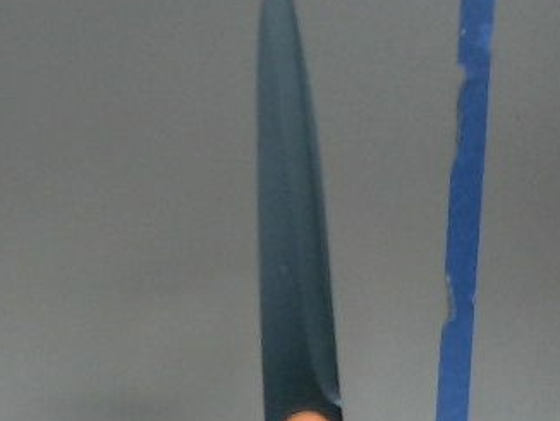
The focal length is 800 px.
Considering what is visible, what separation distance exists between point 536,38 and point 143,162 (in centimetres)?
12.4

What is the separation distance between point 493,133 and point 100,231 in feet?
0.41

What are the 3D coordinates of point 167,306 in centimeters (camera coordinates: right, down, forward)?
(-3.6, 3.1, 25.1)

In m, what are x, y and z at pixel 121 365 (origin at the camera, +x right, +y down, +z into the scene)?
(-0.051, 0.050, 0.252)

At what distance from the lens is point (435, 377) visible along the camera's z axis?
0.821 ft

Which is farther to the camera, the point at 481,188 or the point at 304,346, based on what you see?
the point at 481,188

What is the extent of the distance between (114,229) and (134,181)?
0.65 inches

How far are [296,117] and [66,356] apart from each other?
14.7cm

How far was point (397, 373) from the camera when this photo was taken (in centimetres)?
25.0

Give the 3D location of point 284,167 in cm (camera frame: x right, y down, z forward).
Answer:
(0.1, -0.7, 13.8)

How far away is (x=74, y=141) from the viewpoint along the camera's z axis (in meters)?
0.25

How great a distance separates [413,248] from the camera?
0.25 m

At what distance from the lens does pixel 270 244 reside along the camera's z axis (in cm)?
13.8

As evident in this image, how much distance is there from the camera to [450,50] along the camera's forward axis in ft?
0.81

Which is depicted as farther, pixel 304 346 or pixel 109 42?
pixel 109 42

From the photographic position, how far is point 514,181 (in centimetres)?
24.9

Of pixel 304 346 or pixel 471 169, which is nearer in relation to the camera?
pixel 304 346

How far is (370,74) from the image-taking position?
0.25 meters

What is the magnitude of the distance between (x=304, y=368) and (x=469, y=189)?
0.426 feet

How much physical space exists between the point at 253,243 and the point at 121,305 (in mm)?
47

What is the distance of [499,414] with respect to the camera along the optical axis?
251mm
